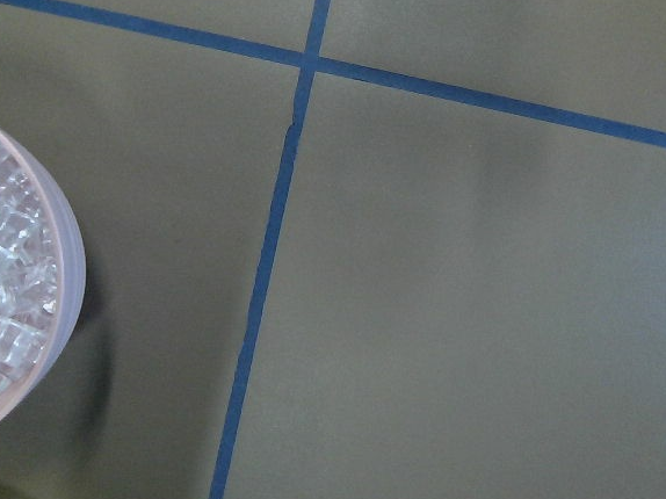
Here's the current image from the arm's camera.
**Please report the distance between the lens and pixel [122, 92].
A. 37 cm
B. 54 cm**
A.

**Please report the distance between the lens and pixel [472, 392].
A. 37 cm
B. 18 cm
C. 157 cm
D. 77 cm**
A.

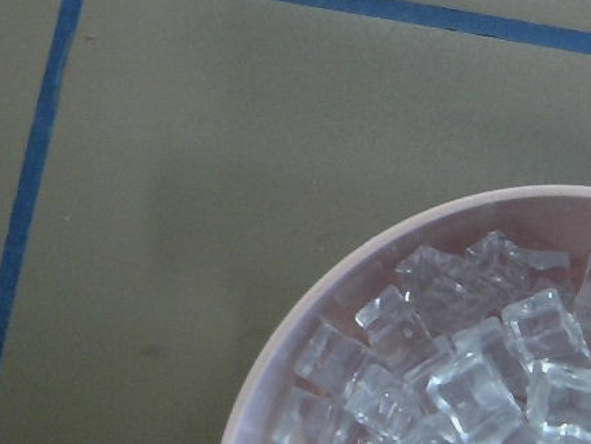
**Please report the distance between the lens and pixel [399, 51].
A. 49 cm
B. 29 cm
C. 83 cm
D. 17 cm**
B.

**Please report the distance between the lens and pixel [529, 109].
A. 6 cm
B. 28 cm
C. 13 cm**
B.

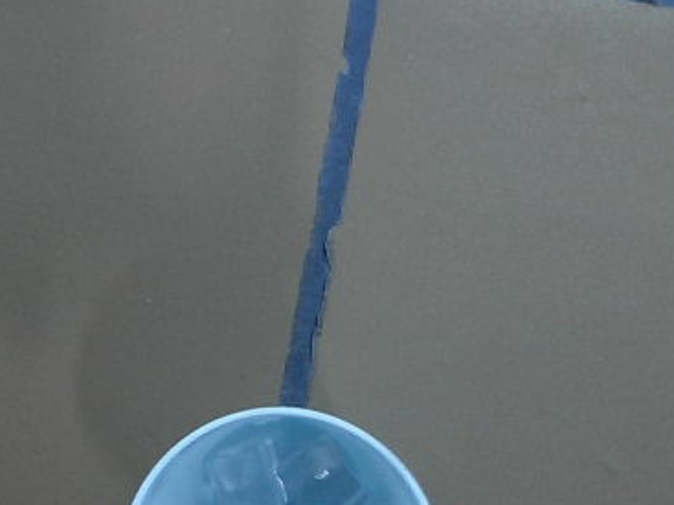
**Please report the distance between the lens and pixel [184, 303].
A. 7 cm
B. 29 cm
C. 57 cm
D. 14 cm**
B.

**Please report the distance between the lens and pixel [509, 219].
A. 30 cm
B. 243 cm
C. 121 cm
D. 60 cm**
A.

